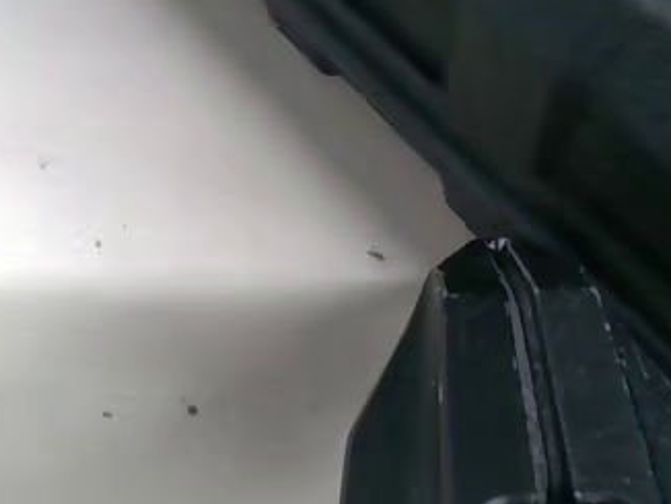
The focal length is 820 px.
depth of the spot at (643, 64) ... 2.4in
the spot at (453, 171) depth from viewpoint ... 3.6in
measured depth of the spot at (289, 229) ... 4.6in
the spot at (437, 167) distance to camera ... 3.8in
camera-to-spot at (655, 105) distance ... 2.5in
